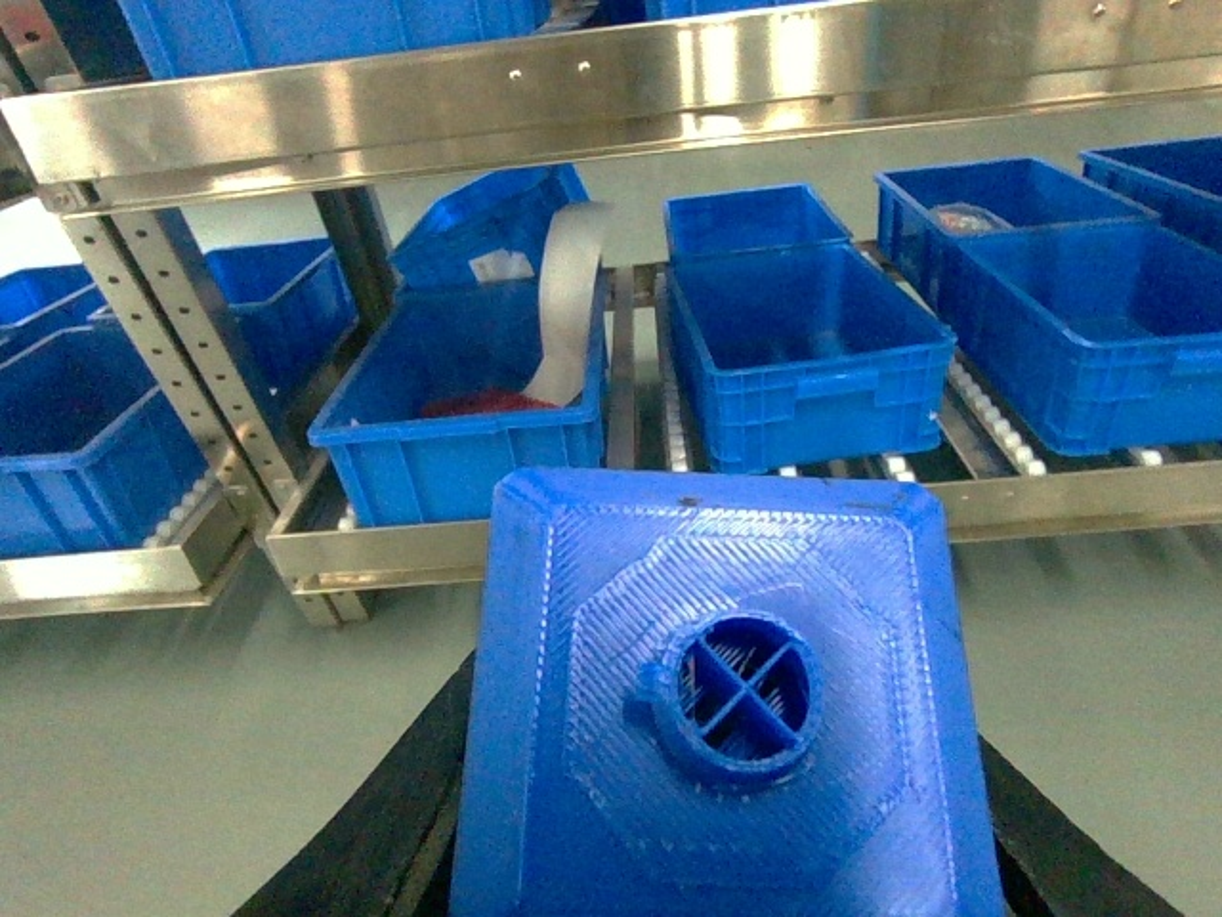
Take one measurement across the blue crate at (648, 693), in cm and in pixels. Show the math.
True span ~ 4.3 cm
Edges: (474, 693), (969, 693)
Span in pixels = 969 - 474 = 495 px
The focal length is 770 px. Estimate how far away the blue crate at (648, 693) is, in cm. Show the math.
Depth = focal length * true span / span in pixels = 770 * 4.3 / 495 = 6.7 cm
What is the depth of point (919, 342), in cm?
107.8
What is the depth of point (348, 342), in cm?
166.4
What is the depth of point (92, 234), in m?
0.877
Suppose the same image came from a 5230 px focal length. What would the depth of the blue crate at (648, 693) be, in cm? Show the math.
Depth = focal length * true span / span in pixels = 5230 * 4.3 / 495 = 45.4 cm
